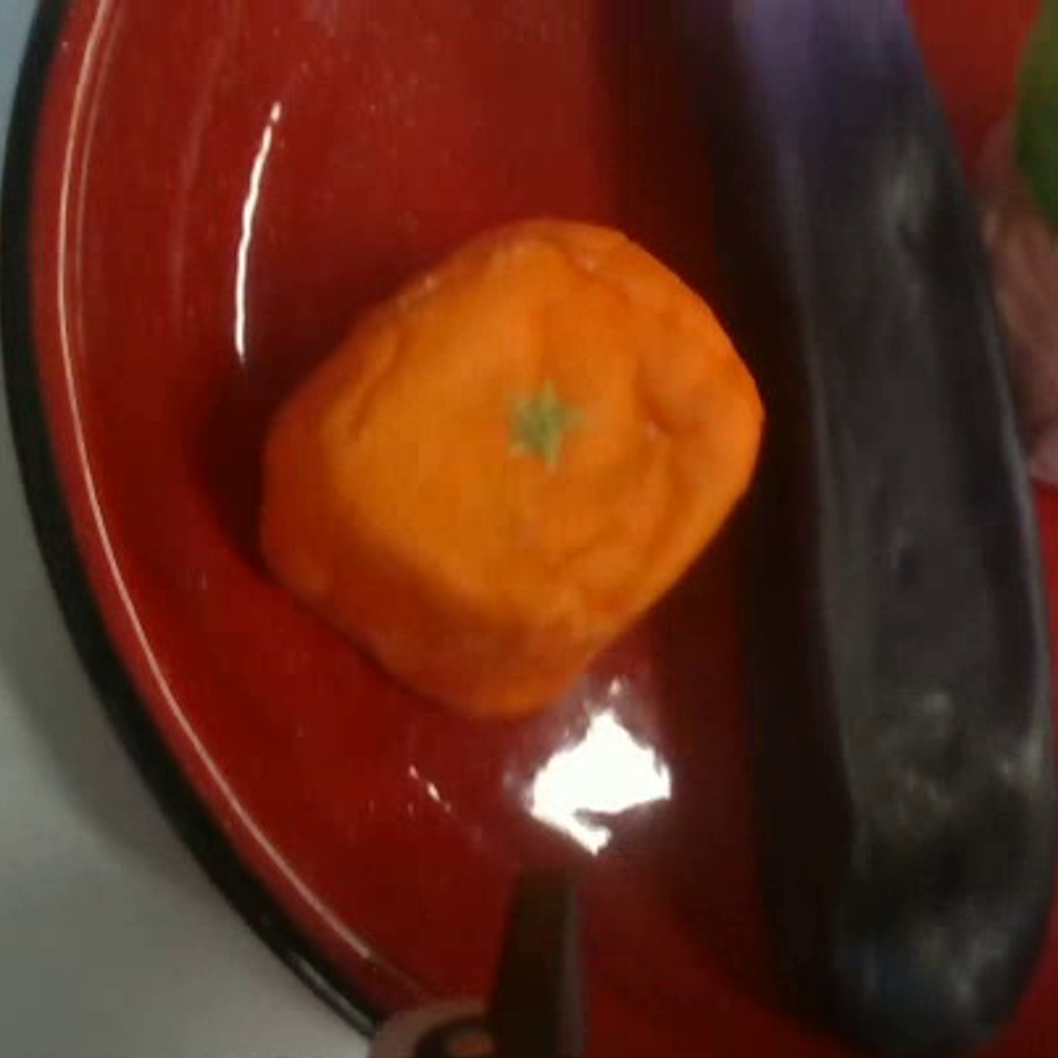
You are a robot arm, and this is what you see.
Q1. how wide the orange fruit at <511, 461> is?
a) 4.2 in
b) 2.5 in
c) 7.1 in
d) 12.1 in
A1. b

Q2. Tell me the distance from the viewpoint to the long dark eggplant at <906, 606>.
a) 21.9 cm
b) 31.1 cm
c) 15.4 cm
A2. a

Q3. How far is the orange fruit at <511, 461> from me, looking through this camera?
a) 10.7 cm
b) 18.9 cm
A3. b

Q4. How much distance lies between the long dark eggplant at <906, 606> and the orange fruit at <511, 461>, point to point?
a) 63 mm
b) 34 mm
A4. a

